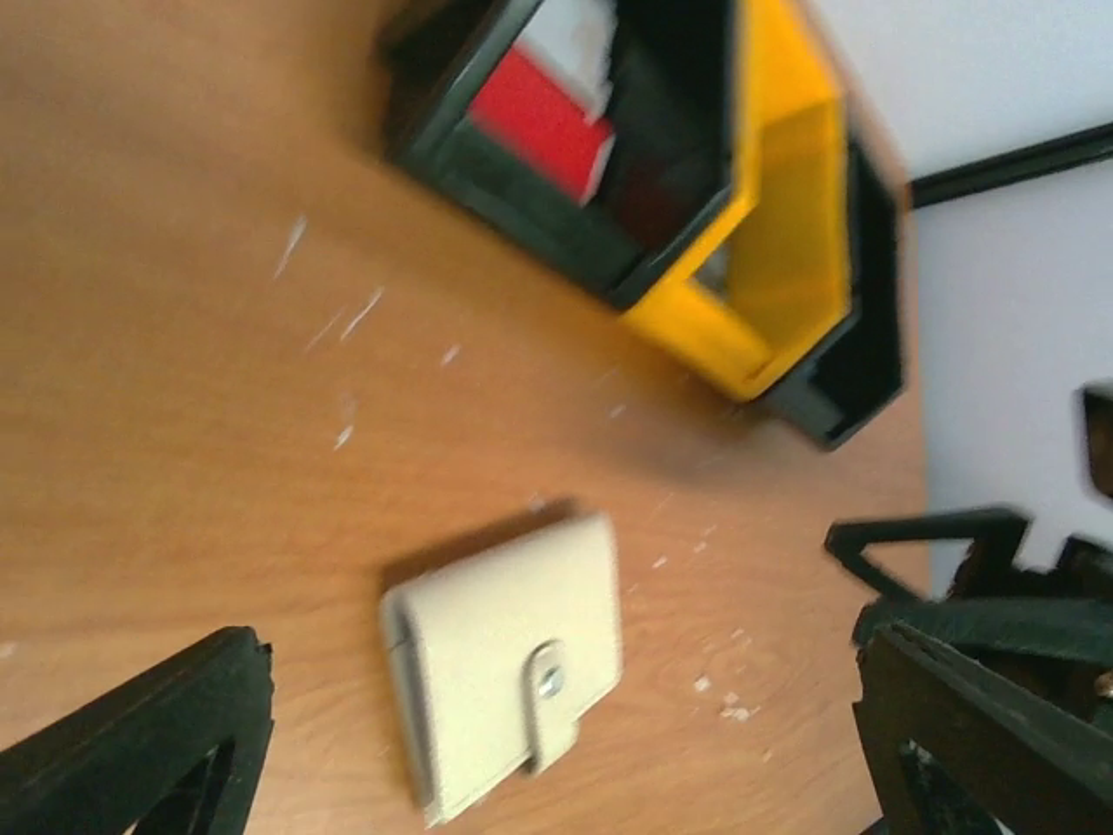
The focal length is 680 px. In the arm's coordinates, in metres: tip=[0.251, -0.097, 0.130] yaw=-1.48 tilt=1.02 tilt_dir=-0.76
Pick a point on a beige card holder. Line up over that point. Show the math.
Beige card holder: pixel (505, 639)
Going straight down, the gripper lands at: (197, 609)
Offset right in the picture ≈ 0.093 m
Offset up in the picture ≈ -0.015 m
Picture right, in the arm's axes = (cos(yaw), sin(yaw)) = (cos(-1.48), sin(-1.48)) = (0.091, -0.996)
Picture up, in the arm's axes = (-sin(yaw), cos(yaw)) = (0.996, 0.091)
Move = offset right * picture right + offset up * picture up = 0.093 * (0.091, -0.996) + (-0.015) * (0.996, 0.091) = (-0.006, -0.094) m
Goal = tip + move = (0.251, -0.097) + (-0.006, -0.094) = (0.245, -0.191) m
Distance to move = sqrt((-0.006)^2 + (-0.094)^2) = 0.094 m
Lined up before moving (within 0.02 m)? 0.094 >= 0.02, so no
